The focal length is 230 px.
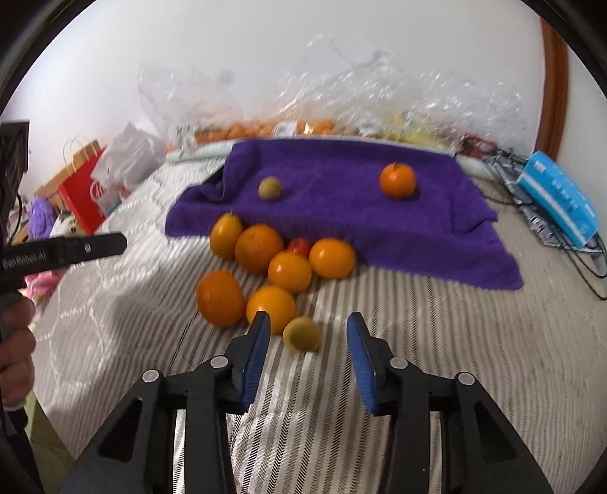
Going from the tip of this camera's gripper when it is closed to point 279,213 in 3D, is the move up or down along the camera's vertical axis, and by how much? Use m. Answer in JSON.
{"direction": "up", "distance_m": 0.076}

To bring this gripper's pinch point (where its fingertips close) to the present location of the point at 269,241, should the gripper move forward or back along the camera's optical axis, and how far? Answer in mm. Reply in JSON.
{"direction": "forward", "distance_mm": 59}

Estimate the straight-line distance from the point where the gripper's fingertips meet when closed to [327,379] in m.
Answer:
0.043

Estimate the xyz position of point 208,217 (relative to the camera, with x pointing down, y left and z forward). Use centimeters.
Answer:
(-4.3, 10.4, 22.6)

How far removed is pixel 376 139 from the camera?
0.345 metres

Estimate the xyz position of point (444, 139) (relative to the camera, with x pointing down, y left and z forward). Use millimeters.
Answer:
(-193, -220, 296)

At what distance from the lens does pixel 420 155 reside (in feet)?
0.957

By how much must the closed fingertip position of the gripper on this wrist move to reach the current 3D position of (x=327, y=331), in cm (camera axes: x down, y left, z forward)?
(1.5, -1.3, 3.2)

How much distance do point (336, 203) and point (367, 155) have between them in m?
0.123

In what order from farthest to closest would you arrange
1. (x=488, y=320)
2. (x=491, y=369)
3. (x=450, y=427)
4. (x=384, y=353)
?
1. (x=488, y=320)
2. (x=491, y=369)
3. (x=384, y=353)
4. (x=450, y=427)

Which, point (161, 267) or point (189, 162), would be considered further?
point (189, 162)

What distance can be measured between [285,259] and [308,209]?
0.096 metres

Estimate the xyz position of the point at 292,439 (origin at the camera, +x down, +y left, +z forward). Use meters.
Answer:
(0.109, 0.009, 0.110)

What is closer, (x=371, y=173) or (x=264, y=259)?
(x=264, y=259)

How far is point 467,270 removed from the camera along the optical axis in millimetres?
167

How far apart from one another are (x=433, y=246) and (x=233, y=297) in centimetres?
15.7

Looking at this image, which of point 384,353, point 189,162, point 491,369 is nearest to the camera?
point 384,353

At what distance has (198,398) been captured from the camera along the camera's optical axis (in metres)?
0.055

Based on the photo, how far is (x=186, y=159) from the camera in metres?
0.422

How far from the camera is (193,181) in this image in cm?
35.9

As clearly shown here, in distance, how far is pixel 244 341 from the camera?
8.8 centimetres

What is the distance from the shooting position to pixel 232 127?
0.446 metres

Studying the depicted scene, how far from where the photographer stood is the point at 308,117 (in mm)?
410

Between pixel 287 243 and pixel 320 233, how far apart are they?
0.102 ft

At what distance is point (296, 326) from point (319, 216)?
0.301 ft

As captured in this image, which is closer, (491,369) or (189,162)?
(491,369)
